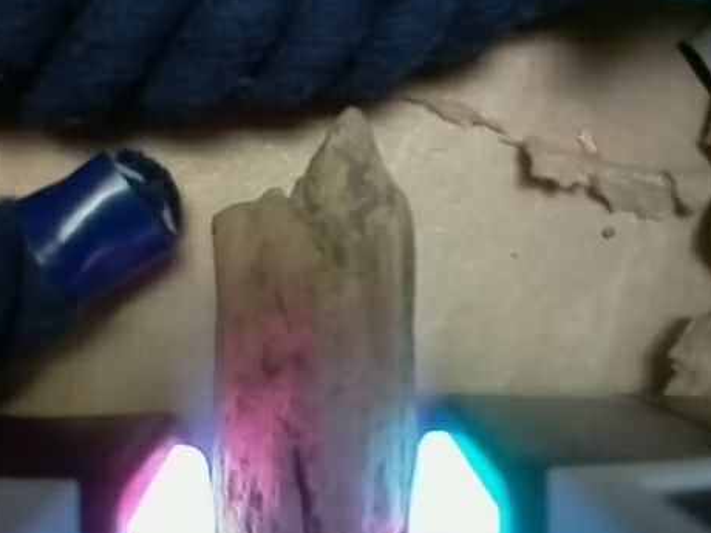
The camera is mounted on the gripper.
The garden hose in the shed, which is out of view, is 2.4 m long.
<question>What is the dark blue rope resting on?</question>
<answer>The dark blue rope is on a tan, papery surface.</answer>
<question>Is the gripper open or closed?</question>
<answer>Partly open</answer>
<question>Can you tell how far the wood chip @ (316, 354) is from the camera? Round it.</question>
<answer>Roughly 5 centimetres.</answer>
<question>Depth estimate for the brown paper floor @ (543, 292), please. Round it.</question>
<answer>Roughly 7 centimetres.</answer>
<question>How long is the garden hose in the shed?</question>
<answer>2.4 m</answer>
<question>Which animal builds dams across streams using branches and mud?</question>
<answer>The beaver</answer>
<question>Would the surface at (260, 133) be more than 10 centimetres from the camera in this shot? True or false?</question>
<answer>False.</answer>
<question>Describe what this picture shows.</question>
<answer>A worn, wood-like piece with a jagged end lies between two lit gripper jaws, with dark blue rope and torn brown scraps around it on a tan surface.</answer>
